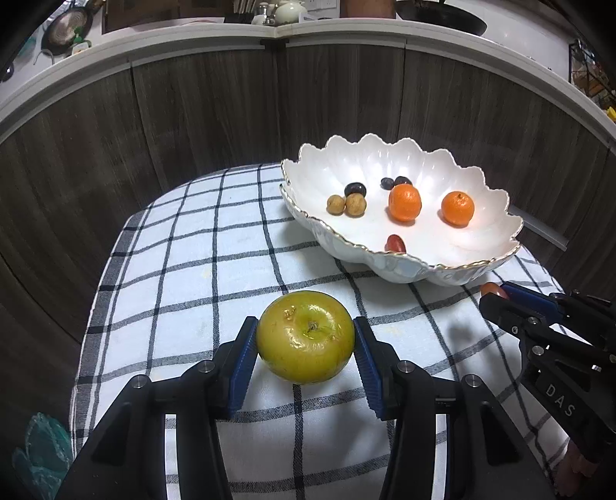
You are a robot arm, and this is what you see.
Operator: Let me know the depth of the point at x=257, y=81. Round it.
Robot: Somewhere near 52 cm.
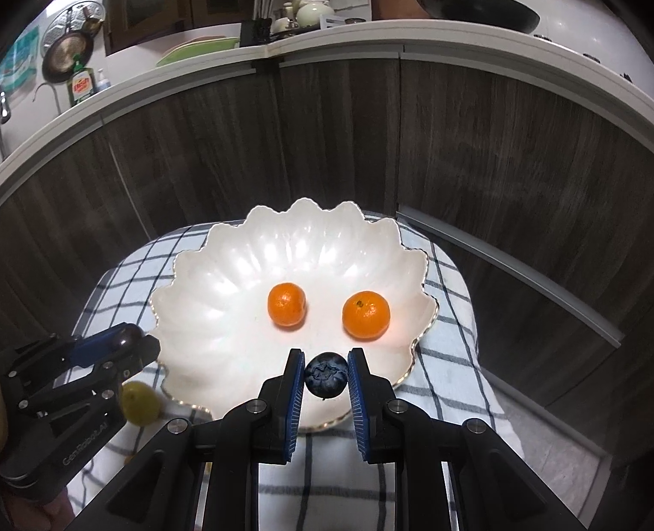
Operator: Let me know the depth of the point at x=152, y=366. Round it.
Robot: Somewhere near 24 cm.
